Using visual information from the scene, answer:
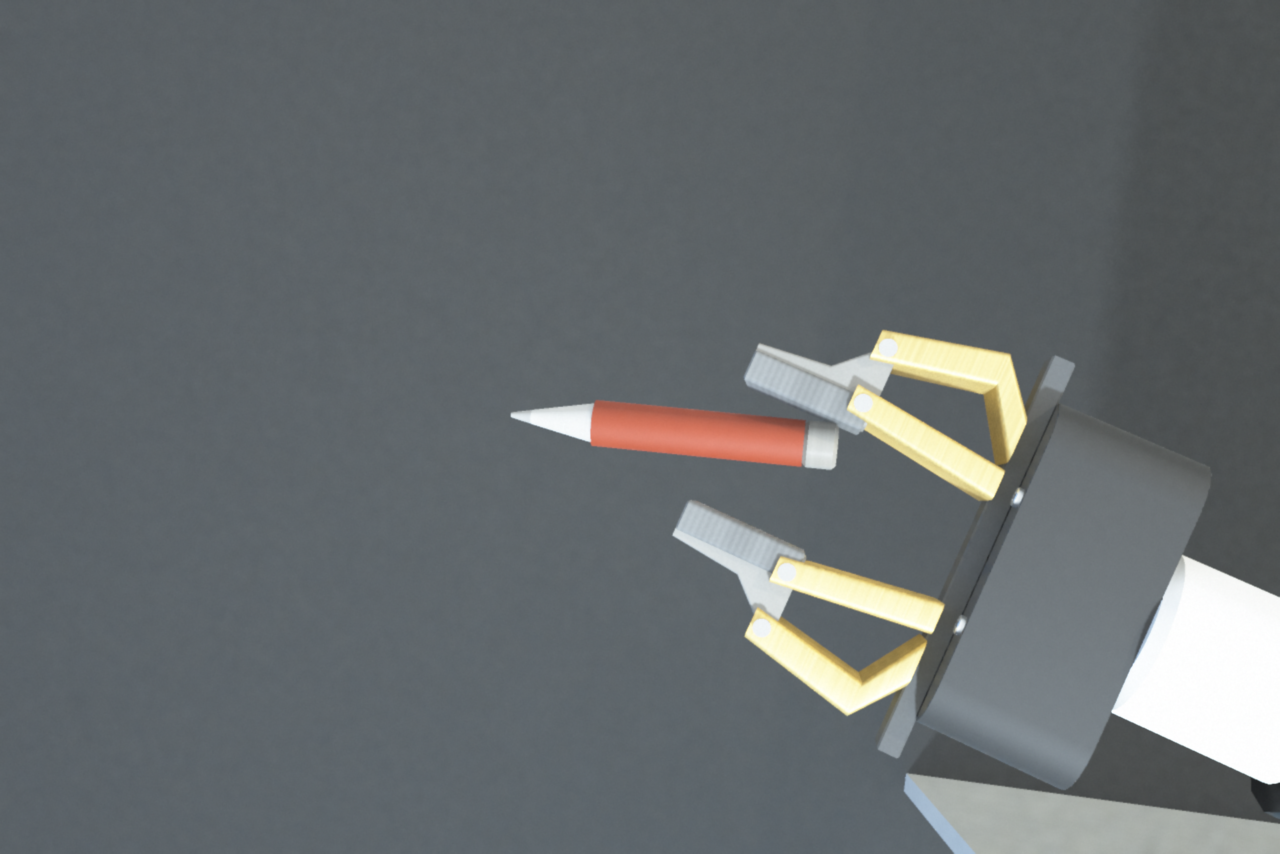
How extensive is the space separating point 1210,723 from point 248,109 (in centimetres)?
135.9

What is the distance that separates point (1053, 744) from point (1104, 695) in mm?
17

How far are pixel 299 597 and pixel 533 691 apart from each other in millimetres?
283

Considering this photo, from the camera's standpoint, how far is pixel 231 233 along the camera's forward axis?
1.45 m

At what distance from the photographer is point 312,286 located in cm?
144.8

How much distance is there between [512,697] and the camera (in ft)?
4.72

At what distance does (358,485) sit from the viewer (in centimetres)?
144.3

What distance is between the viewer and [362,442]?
144.4 centimetres

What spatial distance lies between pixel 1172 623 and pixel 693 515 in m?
0.12

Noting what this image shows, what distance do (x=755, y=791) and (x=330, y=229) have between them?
0.79m

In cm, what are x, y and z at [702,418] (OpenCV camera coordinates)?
(1.6, -0.2, 33.0)

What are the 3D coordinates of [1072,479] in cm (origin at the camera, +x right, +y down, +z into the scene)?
(10.3, 1.3, 30.7)

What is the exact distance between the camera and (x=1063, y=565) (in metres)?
0.31

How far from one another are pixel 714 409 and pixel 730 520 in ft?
3.70

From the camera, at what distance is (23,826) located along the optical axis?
1.43 metres

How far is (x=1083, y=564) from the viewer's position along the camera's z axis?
0.30 m

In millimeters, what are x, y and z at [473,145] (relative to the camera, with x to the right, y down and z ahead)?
(-188, -319, 1453)

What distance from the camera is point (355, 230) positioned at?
4.757 feet
